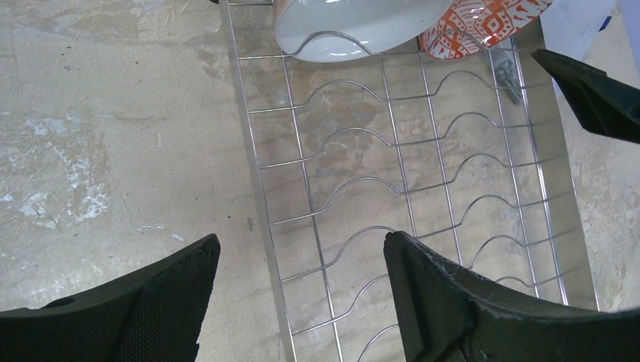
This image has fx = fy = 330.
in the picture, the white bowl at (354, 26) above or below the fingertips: Above.
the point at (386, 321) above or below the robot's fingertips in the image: Below.
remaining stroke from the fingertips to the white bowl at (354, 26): 18.3 centimeters.
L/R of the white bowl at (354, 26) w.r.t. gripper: Right.
